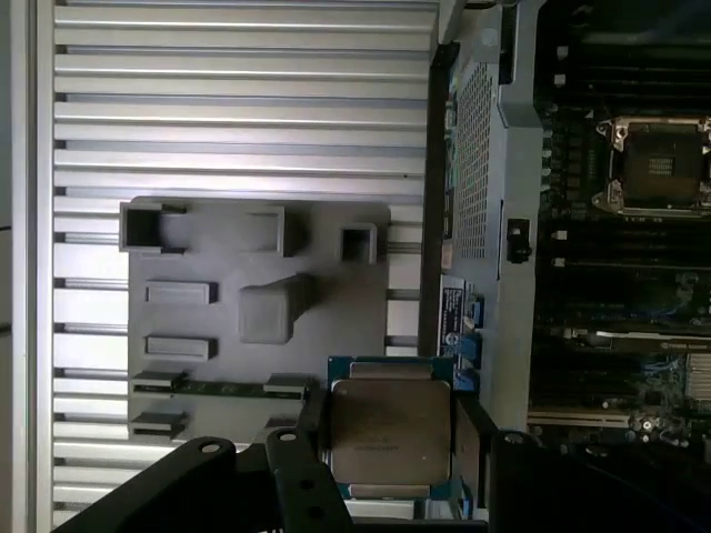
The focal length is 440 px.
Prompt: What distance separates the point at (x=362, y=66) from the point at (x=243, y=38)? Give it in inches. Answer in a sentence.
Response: Measured in 3D, the distance from the point at (x=362, y=66) to the point at (x=243, y=38) is 4.0 in.

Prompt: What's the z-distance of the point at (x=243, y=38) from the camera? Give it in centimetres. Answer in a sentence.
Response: The point at (x=243, y=38) appears at a camera distance of 36.4 cm.

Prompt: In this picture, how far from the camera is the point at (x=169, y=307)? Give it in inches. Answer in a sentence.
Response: The distance from the camera to the point at (x=169, y=307) is 14.5 in.

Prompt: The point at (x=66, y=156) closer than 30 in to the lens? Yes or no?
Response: yes

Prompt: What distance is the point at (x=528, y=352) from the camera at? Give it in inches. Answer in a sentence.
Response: The camera is separated from the point at (x=528, y=352) by 7.7 in.

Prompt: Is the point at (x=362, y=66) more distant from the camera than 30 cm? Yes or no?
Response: yes

